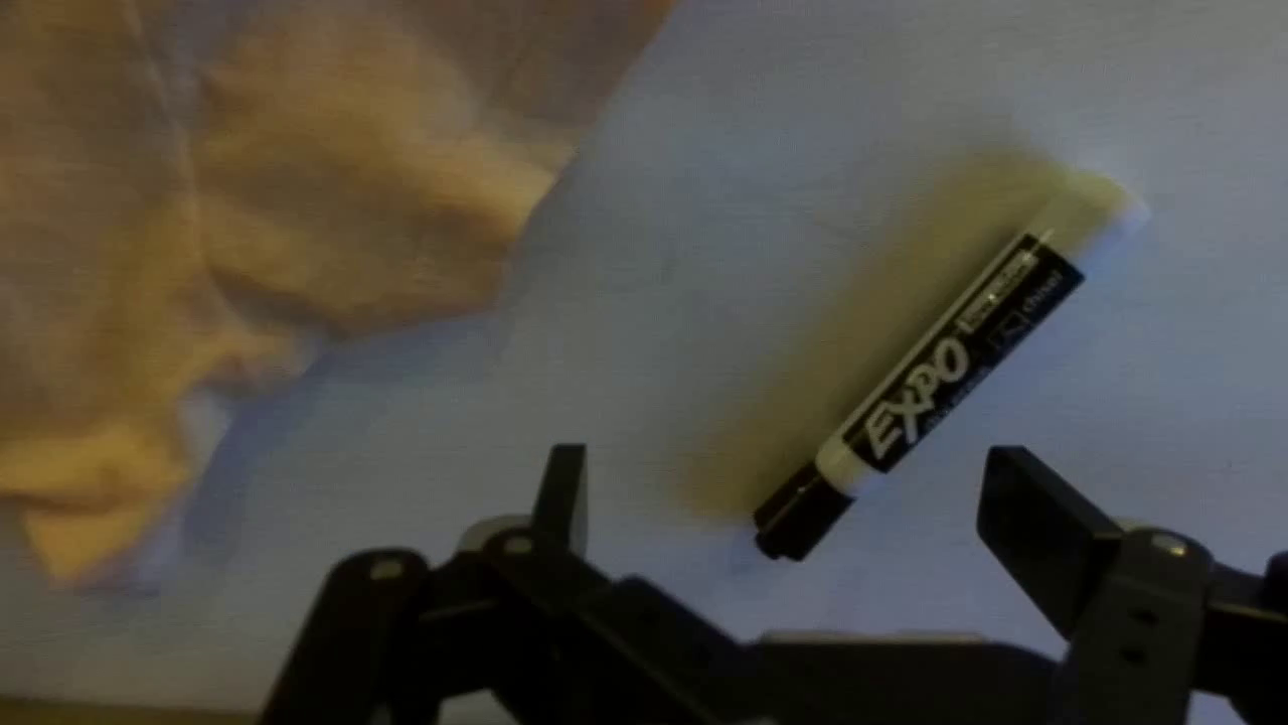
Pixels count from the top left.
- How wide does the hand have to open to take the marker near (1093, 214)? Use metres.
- Close to 0.017 metres.
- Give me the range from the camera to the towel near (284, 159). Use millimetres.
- It's 160 millimetres away.
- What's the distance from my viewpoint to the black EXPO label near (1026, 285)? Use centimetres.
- Close to 16.6 centimetres.
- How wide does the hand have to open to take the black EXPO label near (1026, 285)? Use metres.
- Just about 0.016 metres.
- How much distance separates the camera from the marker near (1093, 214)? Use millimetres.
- Maybe 162 millimetres.
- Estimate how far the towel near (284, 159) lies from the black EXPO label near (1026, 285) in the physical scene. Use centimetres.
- ~16.6 centimetres
